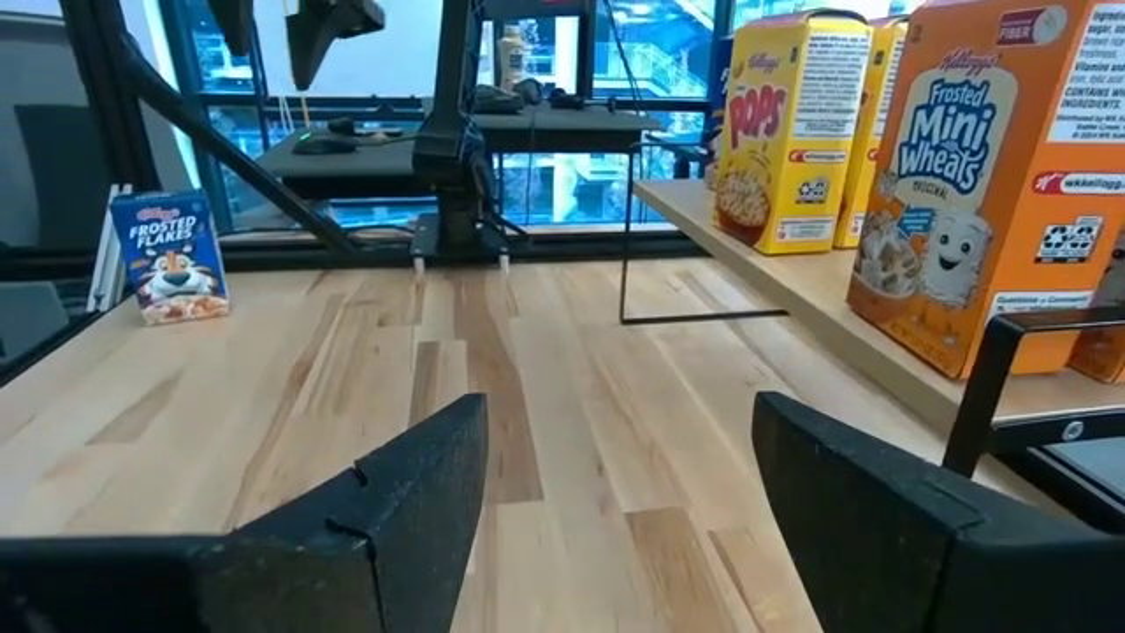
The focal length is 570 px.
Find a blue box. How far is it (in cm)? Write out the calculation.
Location: (162, 220)
Edges: (156, 194), (186, 319)
Apparent span = √((186 − 156)² + (319 − 194)²) = 129 px
Physical span ≈ 12.3 cm
Depth = focal length × physical span / apparent span = 570 × 12.3 / 129 = 54.3 cm
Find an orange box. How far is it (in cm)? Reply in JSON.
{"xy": [997, 203], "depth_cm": 17.8}
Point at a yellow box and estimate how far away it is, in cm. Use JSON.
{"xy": [798, 58], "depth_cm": 28.5}
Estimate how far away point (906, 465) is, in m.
0.074
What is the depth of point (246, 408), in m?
0.431
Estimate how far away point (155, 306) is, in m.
0.549
